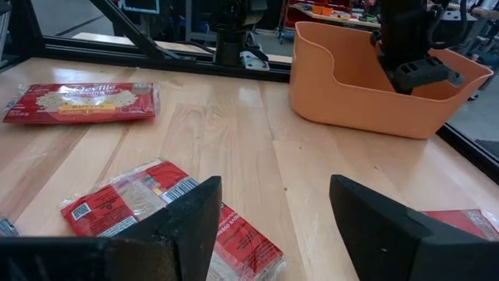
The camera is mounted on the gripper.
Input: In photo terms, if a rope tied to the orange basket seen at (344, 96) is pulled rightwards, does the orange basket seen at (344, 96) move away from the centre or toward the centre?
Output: away from the centre
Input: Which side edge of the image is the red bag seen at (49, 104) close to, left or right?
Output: left
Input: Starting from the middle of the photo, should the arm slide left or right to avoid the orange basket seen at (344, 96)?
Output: left
